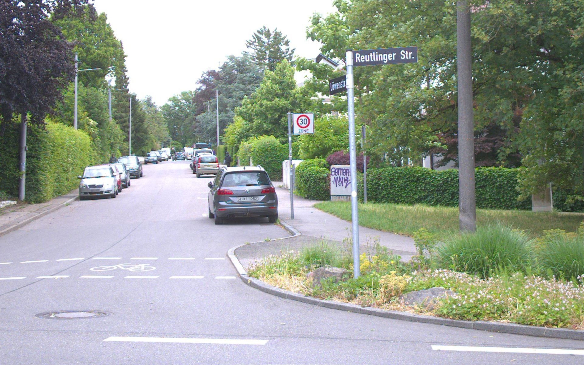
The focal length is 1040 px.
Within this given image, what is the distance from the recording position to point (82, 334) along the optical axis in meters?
10.4

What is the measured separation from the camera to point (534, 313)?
34.5ft

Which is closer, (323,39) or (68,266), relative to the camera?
(68,266)

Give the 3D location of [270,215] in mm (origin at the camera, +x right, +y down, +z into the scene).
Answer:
(-535, 981, 28404)

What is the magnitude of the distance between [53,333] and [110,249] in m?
11.4

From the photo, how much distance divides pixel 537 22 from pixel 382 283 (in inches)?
496

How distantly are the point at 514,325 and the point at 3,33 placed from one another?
29.5 meters

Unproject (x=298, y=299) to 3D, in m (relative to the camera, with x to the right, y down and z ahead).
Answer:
(0.11, 1.49, 12.97)

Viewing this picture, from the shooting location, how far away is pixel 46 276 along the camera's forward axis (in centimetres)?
1682

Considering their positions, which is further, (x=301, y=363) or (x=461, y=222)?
(x=461, y=222)

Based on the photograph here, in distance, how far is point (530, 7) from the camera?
2148cm

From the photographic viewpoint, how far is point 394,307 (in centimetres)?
1178

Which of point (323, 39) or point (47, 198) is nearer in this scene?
point (47, 198)

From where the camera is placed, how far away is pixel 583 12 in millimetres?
20265

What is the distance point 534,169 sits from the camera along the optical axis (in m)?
36.7

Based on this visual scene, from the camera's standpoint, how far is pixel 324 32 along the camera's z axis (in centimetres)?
4998

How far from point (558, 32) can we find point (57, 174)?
2723cm

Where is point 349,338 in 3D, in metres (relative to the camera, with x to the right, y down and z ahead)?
(0.57, 1.54, 10.07)

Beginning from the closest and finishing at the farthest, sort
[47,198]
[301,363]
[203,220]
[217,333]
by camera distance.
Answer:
1. [301,363]
2. [217,333]
3. [203,220]
4. [47,198]

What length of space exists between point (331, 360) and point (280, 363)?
470mm

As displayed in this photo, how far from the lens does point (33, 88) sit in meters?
38.6

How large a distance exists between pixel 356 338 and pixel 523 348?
62.0 inches

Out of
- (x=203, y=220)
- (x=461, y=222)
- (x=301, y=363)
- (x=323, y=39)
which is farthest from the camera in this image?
(x=323, y=39)
